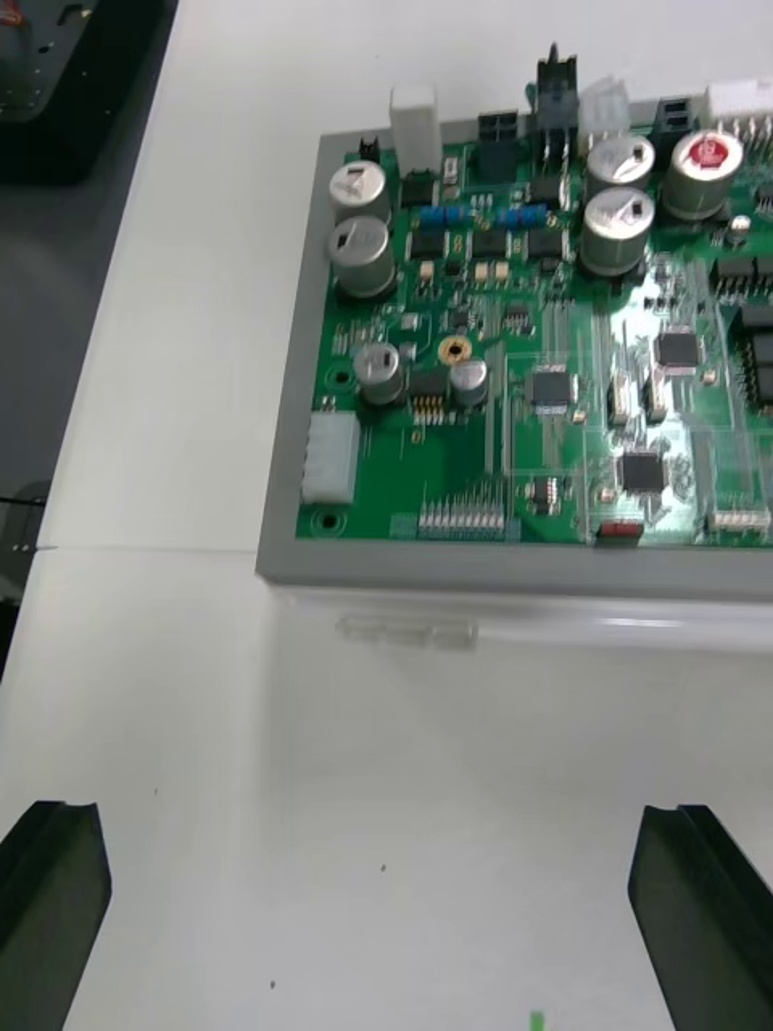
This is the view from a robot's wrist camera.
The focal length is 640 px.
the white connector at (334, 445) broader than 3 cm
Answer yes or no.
No

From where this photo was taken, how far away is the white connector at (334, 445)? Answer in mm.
About 169 mm

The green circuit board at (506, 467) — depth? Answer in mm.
About 167 mm

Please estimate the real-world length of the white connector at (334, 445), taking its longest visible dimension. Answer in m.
About 0.025 m

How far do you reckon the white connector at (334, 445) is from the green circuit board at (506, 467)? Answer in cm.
About 4.6 cm

